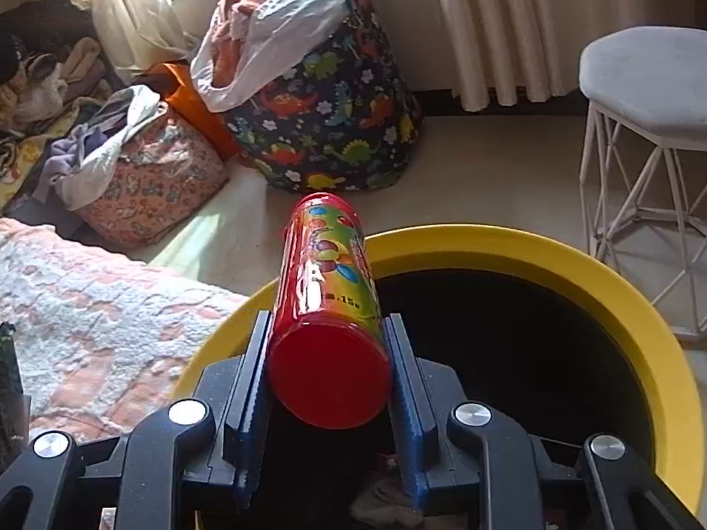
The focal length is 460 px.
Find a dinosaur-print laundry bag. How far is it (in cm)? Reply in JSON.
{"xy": [339, 121], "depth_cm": 111.8}
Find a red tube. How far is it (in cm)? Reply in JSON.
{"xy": [326, 355], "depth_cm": 9.3}
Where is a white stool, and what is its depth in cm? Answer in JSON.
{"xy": [680, 88], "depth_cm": 43.6}
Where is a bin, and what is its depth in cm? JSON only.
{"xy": [545, 335], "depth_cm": 24.5}
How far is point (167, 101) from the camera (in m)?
1.498
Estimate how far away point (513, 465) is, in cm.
6.1
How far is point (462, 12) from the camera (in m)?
1.008
